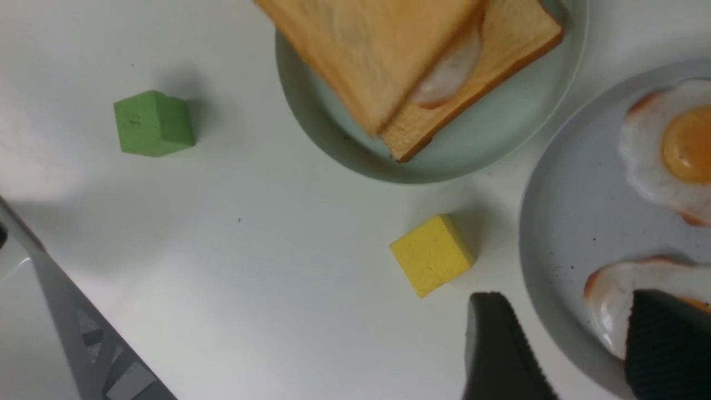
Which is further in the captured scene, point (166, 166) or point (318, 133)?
point (166, 166)

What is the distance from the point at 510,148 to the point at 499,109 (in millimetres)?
30

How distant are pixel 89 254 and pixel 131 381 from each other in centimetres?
10.4

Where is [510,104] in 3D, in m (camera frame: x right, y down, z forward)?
(0.086, -0.063, 0.302)

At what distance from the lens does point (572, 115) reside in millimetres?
274

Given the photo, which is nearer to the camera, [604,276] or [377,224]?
[604,276]

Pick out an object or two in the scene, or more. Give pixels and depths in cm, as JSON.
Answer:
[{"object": "green cube", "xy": [154, 123], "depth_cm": 33.9}, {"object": "yellow cube", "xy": [432, 253], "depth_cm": 28.4}]

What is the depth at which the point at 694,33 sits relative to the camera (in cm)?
27.7

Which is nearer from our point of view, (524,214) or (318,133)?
(524,214)

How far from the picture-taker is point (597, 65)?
291 millimetres

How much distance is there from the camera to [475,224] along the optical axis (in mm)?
311

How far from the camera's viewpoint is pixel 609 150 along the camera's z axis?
0.932 ft

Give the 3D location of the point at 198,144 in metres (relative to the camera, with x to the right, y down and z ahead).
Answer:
(-0.123, -0.047, 0.369)

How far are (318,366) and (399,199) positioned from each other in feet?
0.41

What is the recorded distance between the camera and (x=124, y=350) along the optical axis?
399 mm

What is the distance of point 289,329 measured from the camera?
347 millimetres

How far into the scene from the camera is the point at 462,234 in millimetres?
313

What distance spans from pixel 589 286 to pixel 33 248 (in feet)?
1.37
